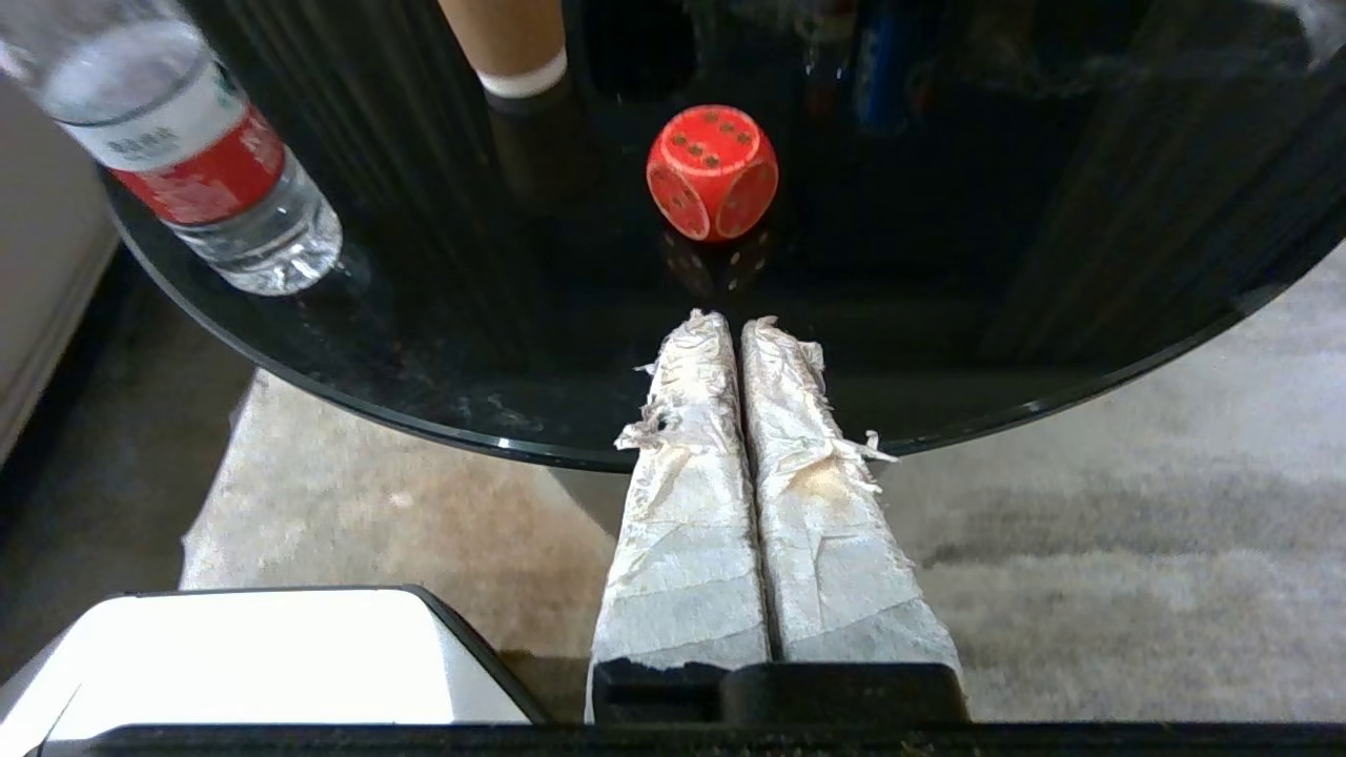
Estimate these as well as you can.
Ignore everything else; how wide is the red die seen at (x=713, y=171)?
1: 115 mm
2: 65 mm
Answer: 2
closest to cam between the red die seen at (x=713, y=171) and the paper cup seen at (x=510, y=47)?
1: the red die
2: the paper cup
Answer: 1
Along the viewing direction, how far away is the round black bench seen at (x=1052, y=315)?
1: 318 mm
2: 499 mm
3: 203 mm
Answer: 1
